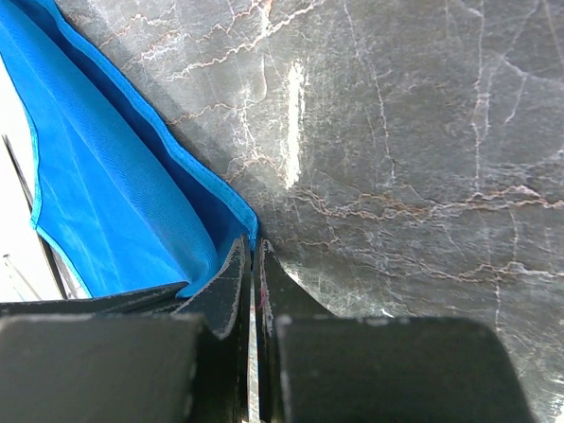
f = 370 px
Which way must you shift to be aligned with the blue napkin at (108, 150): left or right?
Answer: left
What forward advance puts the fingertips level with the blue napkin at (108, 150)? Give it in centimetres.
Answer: 5.1 centimetres
